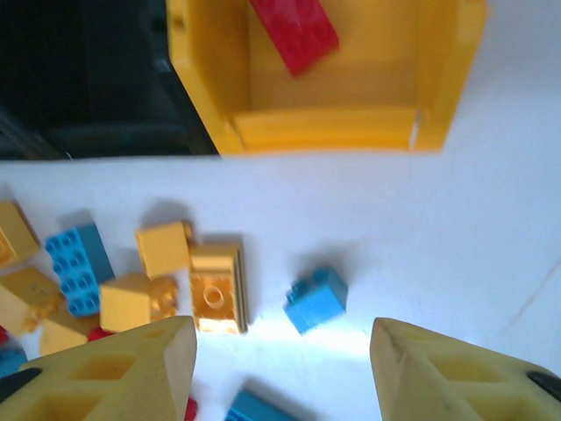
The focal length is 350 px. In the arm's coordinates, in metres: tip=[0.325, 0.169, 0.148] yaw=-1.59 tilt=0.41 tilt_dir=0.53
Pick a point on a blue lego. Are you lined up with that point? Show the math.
Blue lego: pixel (81, 260)
Going straight down, the gripper lands at: (329, 238)
Gap right in the image ≈ -0.178 m
Gap up in the image ≈ -0.021 m
Image right, in the arm's axes = (cos(yaw), sin(yaw)) = (cos(-1.59), sin(-1.59)) = (-0.019, -1.000)
Image up, in the arm's axes = (-sin(yaw), cos(yaw)) = (1.000, -0.019)
Move = gap right × image right + gap up × image up = -0.178 × (-0.019, -1.000) + (-0.021) × (1.000, -0.019) = (-0.018, 0.178) m
New position = tip + move = (0.325, 0.169) + (-0.018, 0.178) = (0.307, 0.347) m
Distance to move = √((-0.018)² + 0.178²) = 0.179 m
Lined up (within 0.02 m)? 0.179 ≥ 0.02, so no
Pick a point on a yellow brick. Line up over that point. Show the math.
Yellow brick: pixel (135, 302)
Going straight down, the gripper lands at: (329, 238)
Gap right in the image ≈ -0.126 m
Gap up in the image ≈ -0.044 m
Image right, in the arm's axes = (cos(yaw), sin(yaw)) = (cos(-1.59), sin(-1.59)) = (-0.019, -1.000)
Image up, in the arm's axes = (-sin(yaw), cos(yaw)) = (1.000, -0.019)
Move = gap right × image right + gap up × image up = -0.126 × (-0.019, -1.000) + (-0.044) × (1.000, -0.019) = (-0.042, 0.127) m
New position = tip + move = (0.325, 0.169) + (-0.042, 0.127) = (0.283, 0.296) m
Distance to move = √((-0.042)² + 0.127²) = 0.134 m
Lined up already (within 0.02 m)? 0.134 ≥ 0.02, so no
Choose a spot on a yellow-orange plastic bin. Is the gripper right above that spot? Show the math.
Yellow-orange plastic bin: pixel (392, 82)
Going straight down, the gripper lands at: (329, 238)
Gap right in the image ≈ 0.035 m
Gap up in the image ≈ 0.094 m
Image right, in the arm's axes = (cos(yaw), sin(yaw)) = (cos(-1.59), sin(-1.59)) = (-0.019, -1.000)
Image up, in the arm's axes = (-sin(yaw), cos(yaw)) = (1.000, -0.019)
Move = gap right × image right + gap up × image up = 0.035 × (-0.019, -1.000) + 0.094 × (1.000, -0.019) = (0.093, -0.037) m
New position = tip + move = (0.325, 0.169) + (0.093, -0.037) = (0.418, 0.132) m
Distance to move = √(0.093² + (-0.037)²) = 0.100 m
Lined up (within 0.02 m)? 0.100 ≥ 0.02, so no
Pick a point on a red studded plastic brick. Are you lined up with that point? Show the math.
Red studded plastic brick: pixel (302, 34)
Going straight down, the gripper lands at: (329, 238)
Gap right in the image ≈ -0.014 m
Gap up in the image ≈ 0.118 m
Image right, in the arm's axes = (cos(yaw), sin(yaw)) = (cos(-1.59), sin(-1.59)) = (-0.019, -1.000)
Image up, in the arm's axes = (-sin(yaw), cos(yaw)) = (1.000, -0.019)
Move = gap right × image right + gap up × image up = -0.014 × (-0.019, -1.000) + 0.118 × (1.000, -0.019) = (0.118, 0.012) m
New position = tip + move = (0.325, 0.169) + (0.118, 0.012) = (0.443, 0.181) m
Distance to move = √(0.118² + 0.012²) = 0.119 m
Lined up (within 0.02 m)? 0.119 ≥ 0.02, so no
